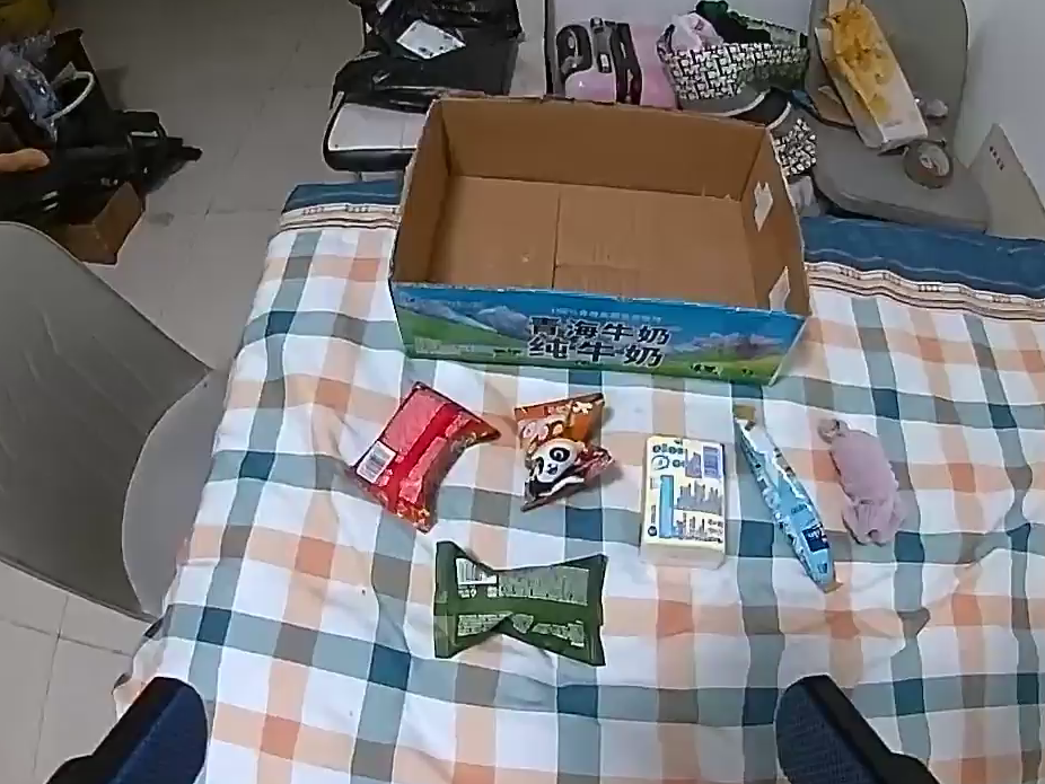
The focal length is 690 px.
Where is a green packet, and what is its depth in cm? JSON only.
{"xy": [550, 609], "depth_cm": 46.9}
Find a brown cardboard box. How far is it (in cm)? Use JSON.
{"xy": [98, 243], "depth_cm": 159.4}
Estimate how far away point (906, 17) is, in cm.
101.0
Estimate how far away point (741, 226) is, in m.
0.66
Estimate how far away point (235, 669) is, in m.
0.48
